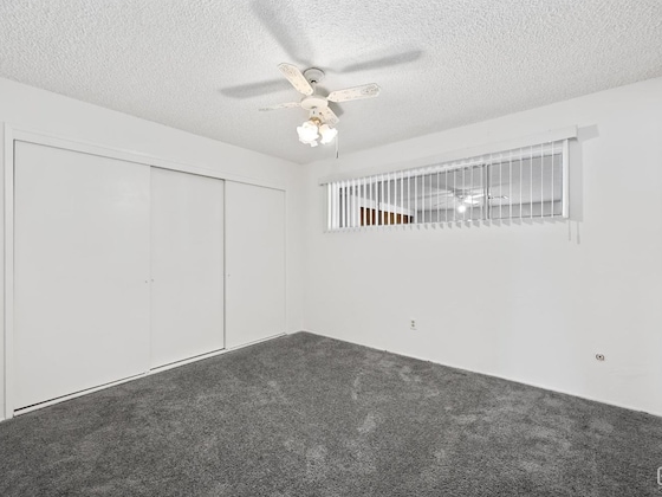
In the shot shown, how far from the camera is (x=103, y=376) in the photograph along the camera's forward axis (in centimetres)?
286

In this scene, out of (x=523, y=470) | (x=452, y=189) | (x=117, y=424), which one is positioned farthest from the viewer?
(x=452, y=189)

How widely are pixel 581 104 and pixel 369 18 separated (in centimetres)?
209

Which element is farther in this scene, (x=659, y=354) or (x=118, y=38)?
(x=659, y=354)

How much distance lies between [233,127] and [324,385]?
2.67m

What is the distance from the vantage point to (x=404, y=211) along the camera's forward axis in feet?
12.3

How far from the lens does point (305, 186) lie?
4.80 meters

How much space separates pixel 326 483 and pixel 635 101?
3.40 m

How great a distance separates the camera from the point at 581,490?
1667mm

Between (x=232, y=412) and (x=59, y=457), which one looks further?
(x=232, y=412)

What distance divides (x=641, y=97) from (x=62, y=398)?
5101 mm

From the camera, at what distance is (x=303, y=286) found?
4.78 m

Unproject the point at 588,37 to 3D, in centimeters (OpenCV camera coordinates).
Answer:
(151, -124, 194)

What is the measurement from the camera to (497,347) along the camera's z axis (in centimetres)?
312

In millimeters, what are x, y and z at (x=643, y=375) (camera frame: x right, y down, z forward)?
(2326, 947, 2464)

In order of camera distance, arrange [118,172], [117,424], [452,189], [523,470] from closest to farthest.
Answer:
1. [523,470]
2. [117,424]
3. [118,172]
4. [452,189]

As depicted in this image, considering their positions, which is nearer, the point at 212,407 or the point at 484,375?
the point at 212,407

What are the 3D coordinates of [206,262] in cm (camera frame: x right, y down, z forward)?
(-144, 16, 372)

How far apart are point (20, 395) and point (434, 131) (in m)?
4.36

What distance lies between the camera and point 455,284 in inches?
133

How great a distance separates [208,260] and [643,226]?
13.0 feet

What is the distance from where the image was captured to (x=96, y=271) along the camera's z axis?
111 inches

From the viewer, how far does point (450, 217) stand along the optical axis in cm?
342
